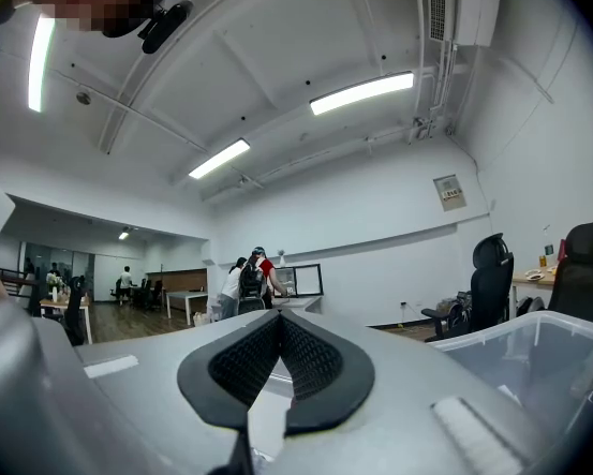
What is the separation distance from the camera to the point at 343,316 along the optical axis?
2609 mm

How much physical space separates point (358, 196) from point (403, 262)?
4.211 ft

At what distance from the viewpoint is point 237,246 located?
356.2cm

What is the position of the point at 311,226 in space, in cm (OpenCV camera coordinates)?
(27.3, -19.1, 292.3)

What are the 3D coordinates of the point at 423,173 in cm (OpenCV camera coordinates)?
(211.1, -102.6, 222.9)

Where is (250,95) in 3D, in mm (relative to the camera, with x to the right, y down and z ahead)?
(-588, -1913, 1688)

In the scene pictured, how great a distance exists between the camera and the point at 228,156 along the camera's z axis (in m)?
1.982

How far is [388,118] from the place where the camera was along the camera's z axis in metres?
2.073

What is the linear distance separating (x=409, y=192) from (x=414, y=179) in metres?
0.249

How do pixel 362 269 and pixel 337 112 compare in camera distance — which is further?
pixel 362 269

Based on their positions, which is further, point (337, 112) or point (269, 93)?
point (337, 112)

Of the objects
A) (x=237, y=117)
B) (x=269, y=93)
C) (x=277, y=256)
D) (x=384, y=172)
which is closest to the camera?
(x=269, y=93)

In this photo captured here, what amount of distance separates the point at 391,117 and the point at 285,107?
172.4cm

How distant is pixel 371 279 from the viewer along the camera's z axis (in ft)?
8.226

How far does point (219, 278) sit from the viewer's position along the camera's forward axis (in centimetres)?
367.5

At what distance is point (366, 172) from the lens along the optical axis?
261.0cm

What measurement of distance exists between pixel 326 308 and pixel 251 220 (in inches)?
91.99

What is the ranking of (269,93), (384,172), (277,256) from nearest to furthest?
(269,93)
(384,172)
(277,256)

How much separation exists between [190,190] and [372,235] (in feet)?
13.244

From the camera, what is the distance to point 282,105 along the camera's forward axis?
1.860m

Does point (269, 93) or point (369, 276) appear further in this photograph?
point (369, 276)

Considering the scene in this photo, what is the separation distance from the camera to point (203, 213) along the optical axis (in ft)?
11.899

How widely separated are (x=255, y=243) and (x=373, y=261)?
2.286 meters
